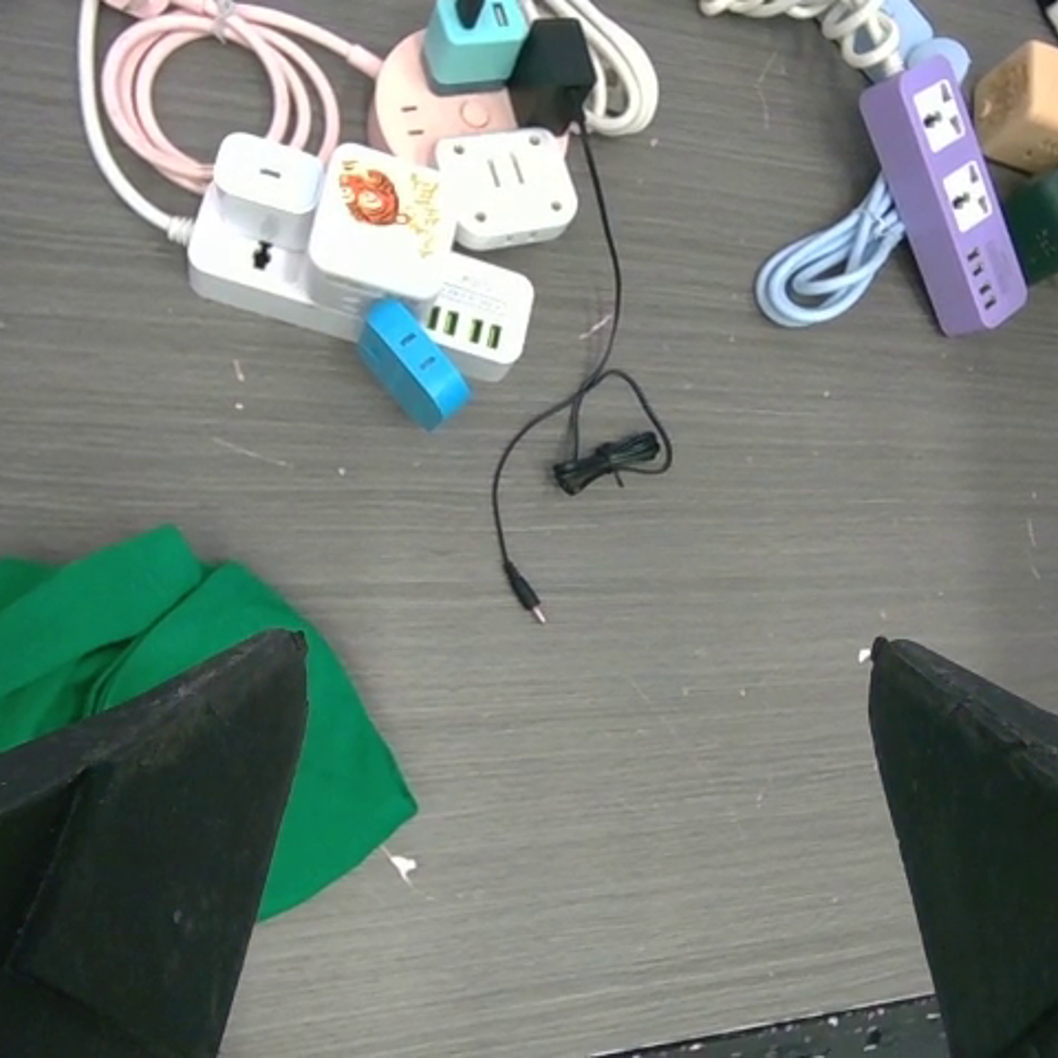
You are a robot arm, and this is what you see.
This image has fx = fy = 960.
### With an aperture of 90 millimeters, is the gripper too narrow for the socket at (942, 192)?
no

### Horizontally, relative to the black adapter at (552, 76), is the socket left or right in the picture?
right

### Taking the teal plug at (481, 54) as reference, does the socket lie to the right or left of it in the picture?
right

